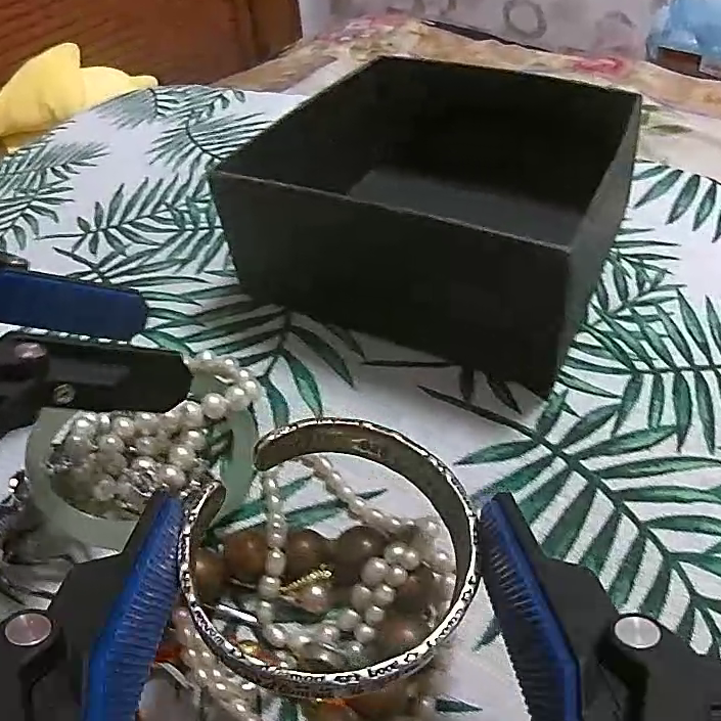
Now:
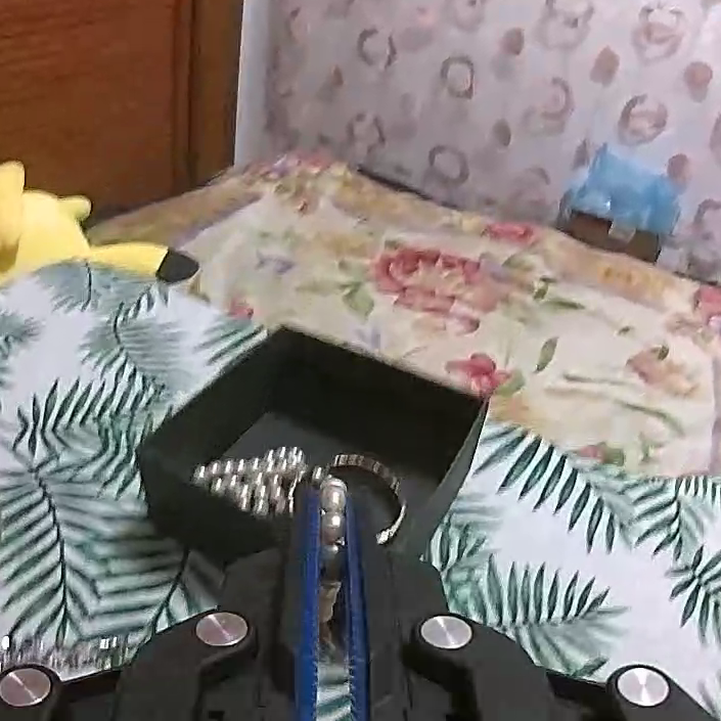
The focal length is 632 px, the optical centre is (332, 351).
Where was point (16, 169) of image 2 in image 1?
[70, 48]
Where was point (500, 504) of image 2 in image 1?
[673, 237]
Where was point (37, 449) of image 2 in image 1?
[99, 248]
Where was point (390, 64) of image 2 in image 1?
out of view
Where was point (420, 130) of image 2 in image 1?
out of view
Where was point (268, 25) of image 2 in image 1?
out of view
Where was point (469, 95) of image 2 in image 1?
out of view
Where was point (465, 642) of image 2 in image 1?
on the gripper
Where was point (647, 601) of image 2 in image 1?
out of view
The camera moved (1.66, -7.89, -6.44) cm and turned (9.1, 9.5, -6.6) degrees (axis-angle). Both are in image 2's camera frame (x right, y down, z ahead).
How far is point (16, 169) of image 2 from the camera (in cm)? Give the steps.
In image 1: (70, 48)
Lens distortion: too large to triangulate
Estimated depth ≈ 76.2 cm
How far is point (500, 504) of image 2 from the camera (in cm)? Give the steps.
In image 1: (673, 237)
Lens distortion: too large to triangulate
Estimated depth ≈ 33.5 cm
